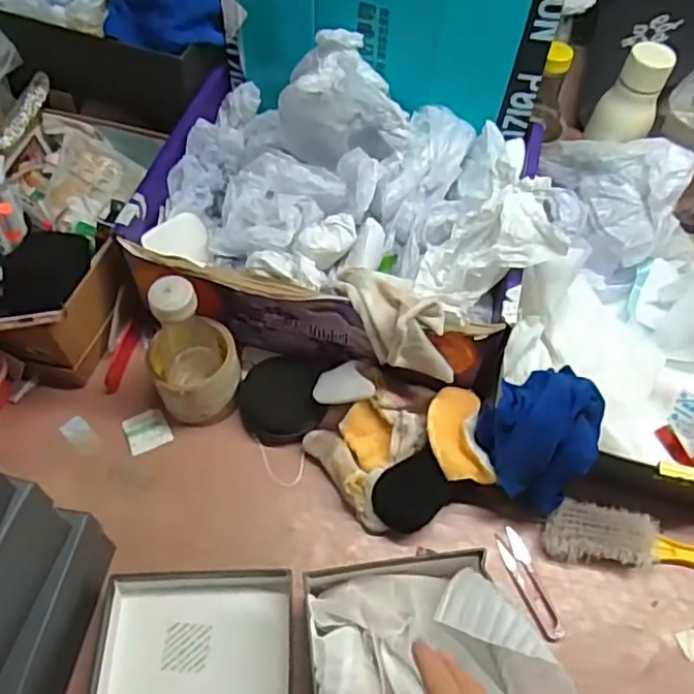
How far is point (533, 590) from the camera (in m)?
0.613
